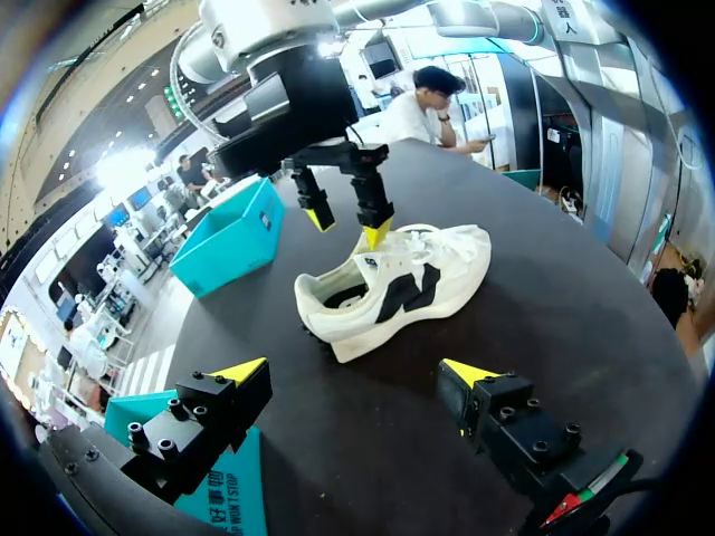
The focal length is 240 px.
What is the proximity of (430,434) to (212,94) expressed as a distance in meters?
7.619

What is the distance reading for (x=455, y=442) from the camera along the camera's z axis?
0.182 meters

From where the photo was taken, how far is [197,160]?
4.482 m

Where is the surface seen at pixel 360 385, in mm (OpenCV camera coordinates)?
(6, 140, 273)

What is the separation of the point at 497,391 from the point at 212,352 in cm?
50.7

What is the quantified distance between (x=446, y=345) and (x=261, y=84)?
0.325m

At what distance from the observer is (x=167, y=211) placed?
4432mm

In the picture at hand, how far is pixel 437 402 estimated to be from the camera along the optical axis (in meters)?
0.224

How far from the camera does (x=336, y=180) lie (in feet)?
2.812

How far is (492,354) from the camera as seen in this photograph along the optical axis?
0.774 ft

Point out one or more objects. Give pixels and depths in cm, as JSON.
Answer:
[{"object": "shoe", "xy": [391, 285], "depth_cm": 25.9}]

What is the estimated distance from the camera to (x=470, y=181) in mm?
523

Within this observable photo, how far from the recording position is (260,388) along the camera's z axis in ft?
0.303

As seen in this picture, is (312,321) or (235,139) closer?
(235,139)

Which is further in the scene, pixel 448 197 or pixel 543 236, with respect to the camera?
pixel 448 197

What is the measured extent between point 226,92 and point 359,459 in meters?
7.464

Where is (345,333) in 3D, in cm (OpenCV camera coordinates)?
(-1.1, 7.1, 27.7)
